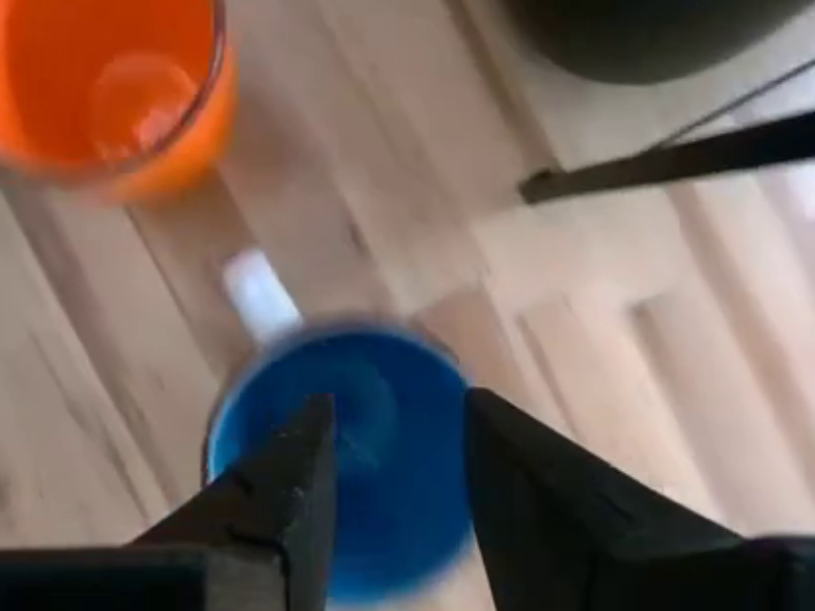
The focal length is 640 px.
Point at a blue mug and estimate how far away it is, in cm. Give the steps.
Location: (409, 545)
Opposite edges: (263, 349), (460, 553)
Apparent span = √((460 − 263)² + (553 − 349)²) = 284 px
Actual span ≈ 8.9 cm
Depth = focal length × actual span ÷ apparent span = 640 × 8.9 ÷ 284 = 20.1 cm
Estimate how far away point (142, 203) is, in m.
0.28
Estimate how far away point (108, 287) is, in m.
0.28
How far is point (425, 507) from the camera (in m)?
0.22
